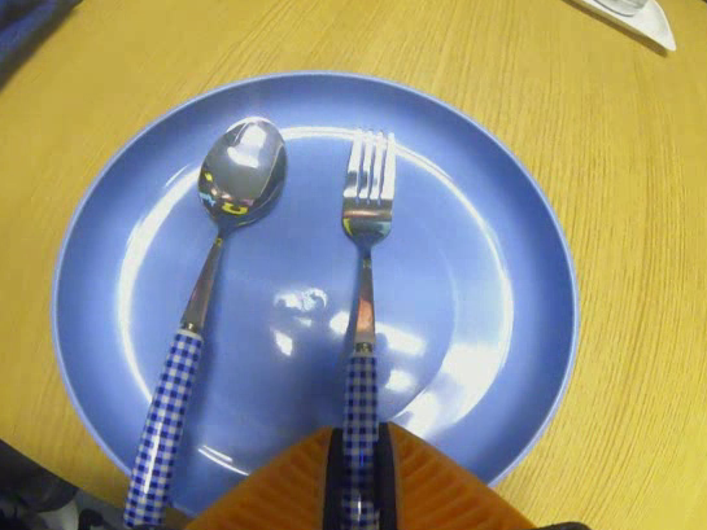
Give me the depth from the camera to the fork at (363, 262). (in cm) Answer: 17.7 cm
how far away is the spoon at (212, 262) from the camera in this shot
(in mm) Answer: 164 mm
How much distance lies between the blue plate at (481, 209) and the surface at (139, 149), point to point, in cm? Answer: 15.3 cm
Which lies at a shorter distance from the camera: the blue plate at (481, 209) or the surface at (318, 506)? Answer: the surface at (318, 506)
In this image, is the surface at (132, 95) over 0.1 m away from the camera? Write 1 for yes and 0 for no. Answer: 1
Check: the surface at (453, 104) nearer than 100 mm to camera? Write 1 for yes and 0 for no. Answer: 0
